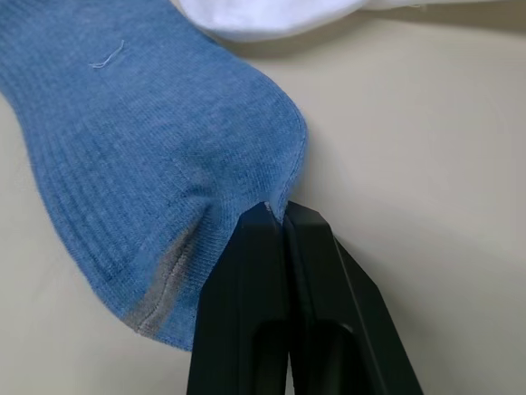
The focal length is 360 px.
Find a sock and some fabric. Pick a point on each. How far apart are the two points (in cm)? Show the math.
Sock: at (157, 136), depth ~ 11.0 cm
Fabric: at (241, 0), depth ~ 14.2 cm
Offset across the image ~ 6.4 cm
Depth offset = 14.2 - 11.0 = 3.2 cm
Straight-line distance = sqrt(offset across the image**2 + depth offset**2) = sqrt(6.4**2 + 3.2**2) = 7.2 cm
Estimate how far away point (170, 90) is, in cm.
12.0
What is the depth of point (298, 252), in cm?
6.9
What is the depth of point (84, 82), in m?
0.127
